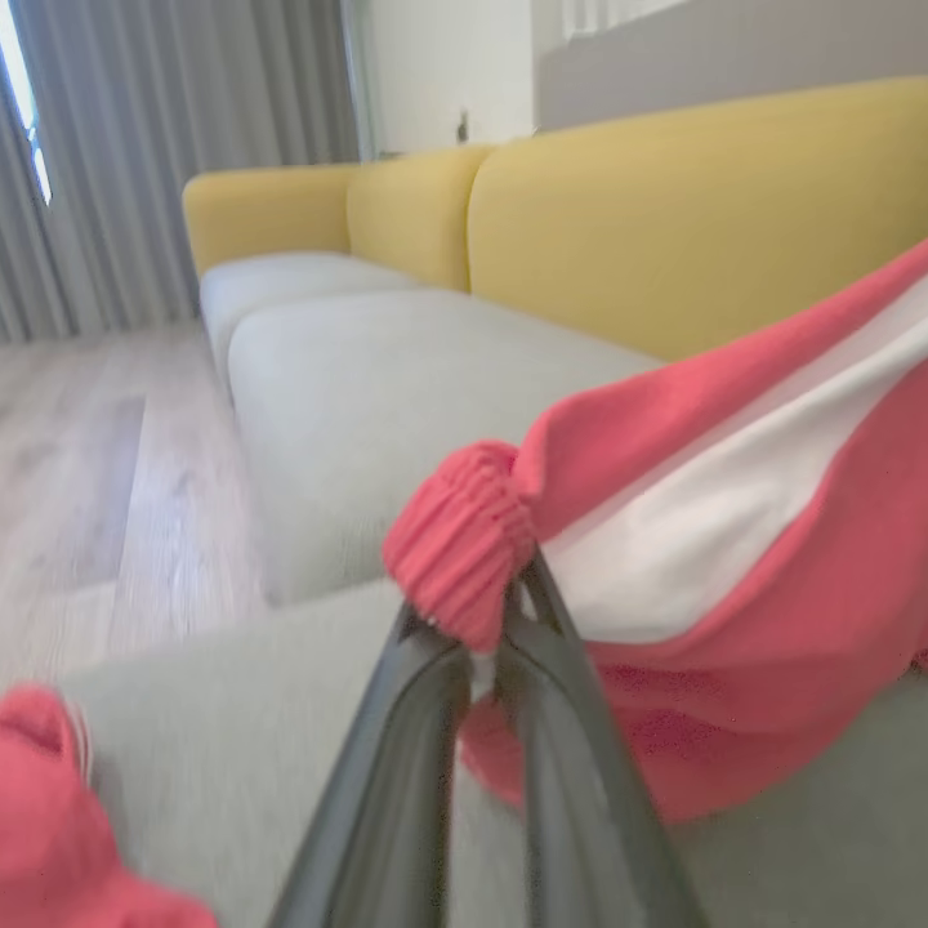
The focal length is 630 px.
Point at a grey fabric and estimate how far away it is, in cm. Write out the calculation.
Pixel: (184, 88)
Edge pixels: (50, 166), (353, 131)
Span in the image = sqrt((353 - 50)^2 + (166 - 131)^2) = 305 px
Physical span ≈ 142.0 cm
Depth = focal length * physical span / span in the image = 630 * 142.0 / 305 = 293.3 cm
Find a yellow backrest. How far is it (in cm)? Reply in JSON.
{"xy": [677, 223], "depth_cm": 88.4}
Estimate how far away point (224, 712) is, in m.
0.290
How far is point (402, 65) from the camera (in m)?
2.467
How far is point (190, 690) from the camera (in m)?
0.306
